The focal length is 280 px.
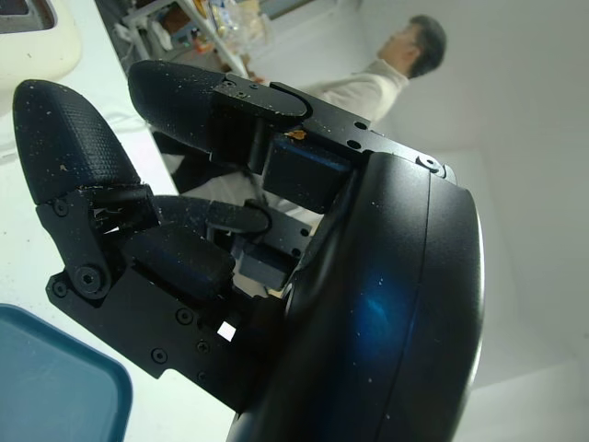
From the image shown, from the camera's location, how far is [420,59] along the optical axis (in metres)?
1.103

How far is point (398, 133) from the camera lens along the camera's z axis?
306.9cm

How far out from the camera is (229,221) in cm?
12.3

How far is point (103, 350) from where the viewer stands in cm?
27.7

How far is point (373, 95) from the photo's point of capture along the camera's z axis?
1101 millimetres

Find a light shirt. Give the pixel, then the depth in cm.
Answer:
[386, 77], 112.5 cm

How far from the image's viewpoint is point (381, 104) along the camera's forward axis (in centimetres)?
111.6

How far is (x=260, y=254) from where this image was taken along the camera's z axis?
0.122m
